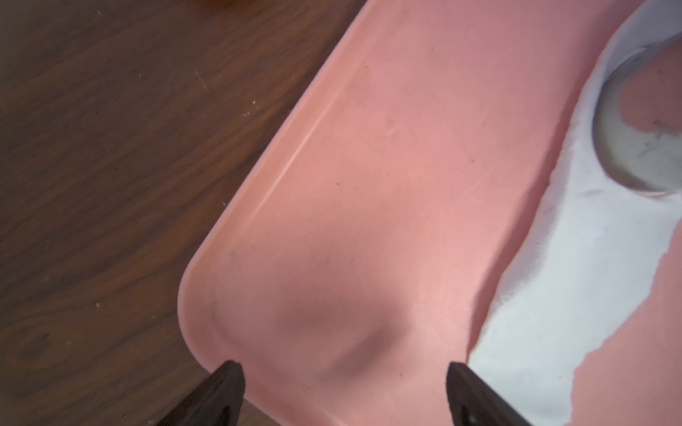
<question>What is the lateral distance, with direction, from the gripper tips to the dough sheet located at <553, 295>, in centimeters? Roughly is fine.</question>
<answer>right: 11</answer>
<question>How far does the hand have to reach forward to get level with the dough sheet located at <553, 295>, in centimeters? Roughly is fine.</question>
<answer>3</answer>
